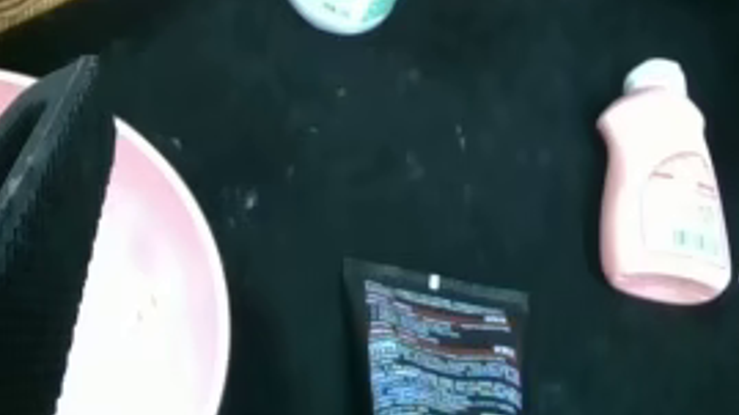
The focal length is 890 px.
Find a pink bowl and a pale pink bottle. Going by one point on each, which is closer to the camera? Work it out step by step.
Pink bowl: pixel (152, 331), depth ≈ 27.2 cm
Pale pink bottle: pixel (660, 188), depth ≈ 37.1 cm
Compare the depths: 27.2 < 37.1
Closer: pink bowl
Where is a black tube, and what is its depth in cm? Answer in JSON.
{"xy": [438, 410], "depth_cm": 29.1}
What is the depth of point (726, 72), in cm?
46.0
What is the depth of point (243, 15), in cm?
37.7
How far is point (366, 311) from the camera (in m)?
0.320
